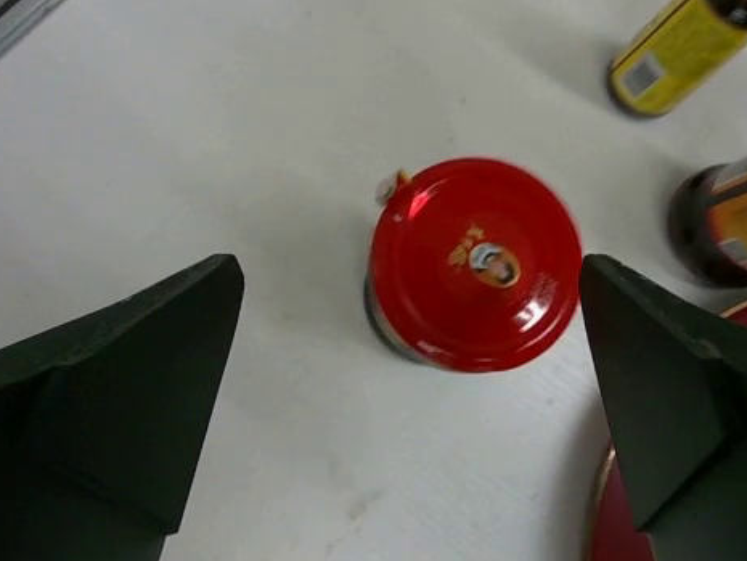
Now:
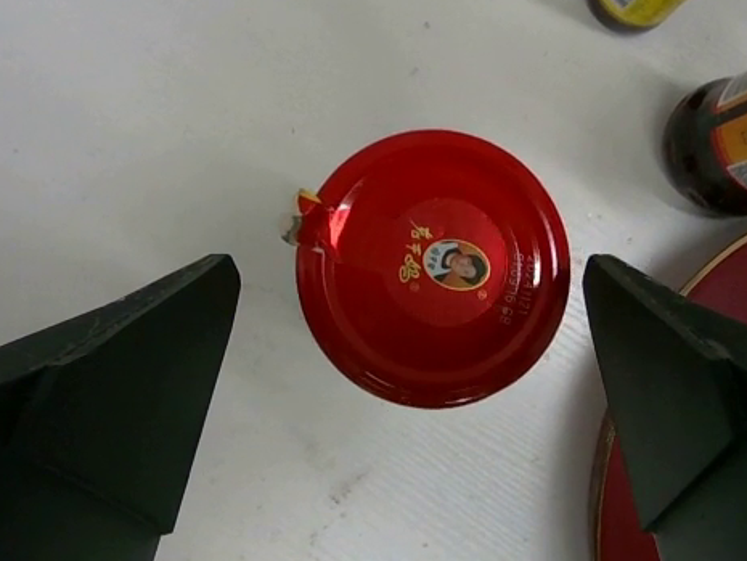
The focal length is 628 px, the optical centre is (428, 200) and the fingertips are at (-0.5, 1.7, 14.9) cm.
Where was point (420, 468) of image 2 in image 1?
[429, 494]
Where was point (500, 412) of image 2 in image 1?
[505, 449]
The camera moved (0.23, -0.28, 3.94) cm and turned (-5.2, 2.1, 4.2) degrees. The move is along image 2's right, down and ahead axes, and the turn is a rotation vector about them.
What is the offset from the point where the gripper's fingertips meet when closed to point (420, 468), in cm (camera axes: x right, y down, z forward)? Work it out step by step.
In image 1: (429, 494)
Lens distortion: small
Without the rotation = (429, 494) rotated by (5.2, -2.1, -4.2) degrees = (425, 427)
Parallax in y = 427 - 468 = -41 px
Pixels from centre = 427 - 200 = 227 px
Depth = (focal length * move down - pixels from centre * move ahead) / parallax = (628 * (-0.28) - 227 * 3.94) / (-41) = (-175.84 - 894.38) / (-41) = -1070.22 / (-41) = 26.1 cm
Right of the camera = (x - centre x) * depth / focal length = (420 - 428) * 26.1 / 628 = -0.3 cm
Down from the camera = (y - centre y) * depth / focal length = (468 - 200) * 26.1 / 628 = 11.1 cm
From the fingertips = (right, down, depth) - fingertips = (-0.3, 11.1, 26.1) - (-0.5, 1.7, 14.9) = (0.2, 9.4, 11.2) cm
Between the fingers? no
